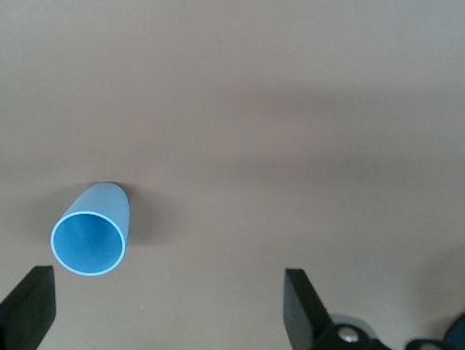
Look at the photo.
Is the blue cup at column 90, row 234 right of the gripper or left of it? Left
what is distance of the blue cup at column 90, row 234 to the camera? 0.480 meters
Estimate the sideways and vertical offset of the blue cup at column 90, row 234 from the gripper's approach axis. 0.121 meters to the left, 0.098 meters down
